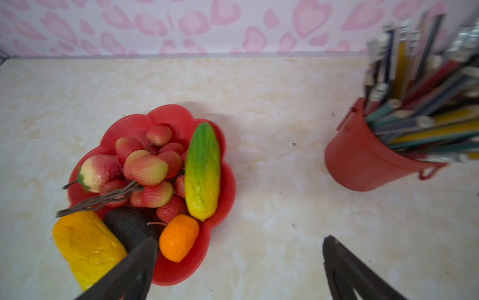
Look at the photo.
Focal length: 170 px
(1) Tell me the distance from the viewpoint to the strawberry @ (157, 195). Give it in meters.
Solution: approximately 0.22 metres
(2) If the end effector travels 0.36 metres straight along where it's pointed, does it stop short of the fruit bowl @ (173, 116)? (Y/N)
Solution: N
(3) Which way, and how far, should the hand shift sideways to be centered on the strawberry @ (157, 195)? Give it in meters.
Solution: left by 0.10 metres
(4) What direction, left or right, puts the gripper in line with the fruit bowl @ (173, 116)?
Solution: left
